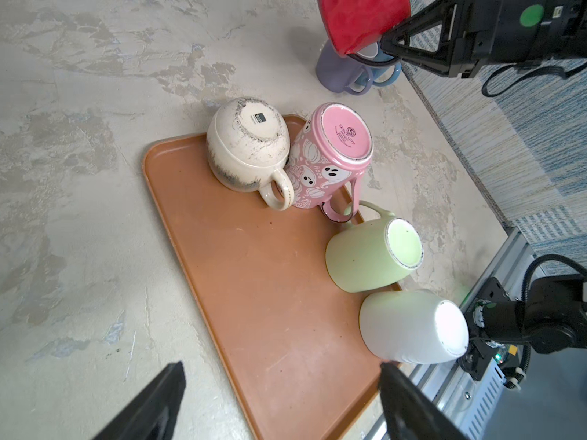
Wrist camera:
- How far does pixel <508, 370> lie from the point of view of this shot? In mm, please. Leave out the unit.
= 454
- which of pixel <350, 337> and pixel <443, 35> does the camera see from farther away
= pixel <350, 337>
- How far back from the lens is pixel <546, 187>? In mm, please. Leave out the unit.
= 568
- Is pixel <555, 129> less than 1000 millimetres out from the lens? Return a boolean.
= true
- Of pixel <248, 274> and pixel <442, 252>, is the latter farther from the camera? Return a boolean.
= true
